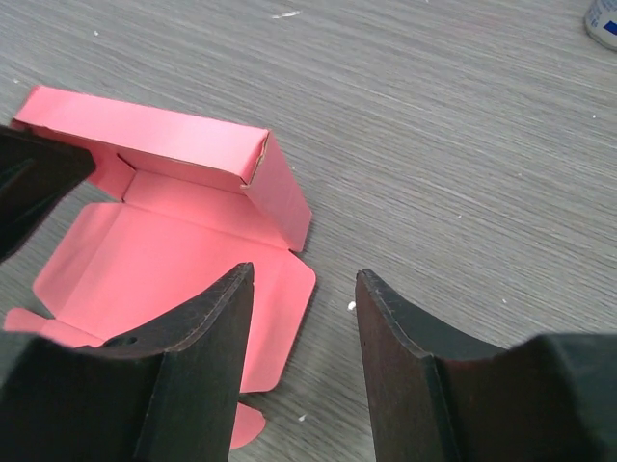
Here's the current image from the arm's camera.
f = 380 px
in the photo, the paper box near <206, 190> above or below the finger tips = above
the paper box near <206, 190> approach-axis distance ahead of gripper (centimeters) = 7.9
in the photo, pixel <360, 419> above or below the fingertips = below
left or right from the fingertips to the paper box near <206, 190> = left
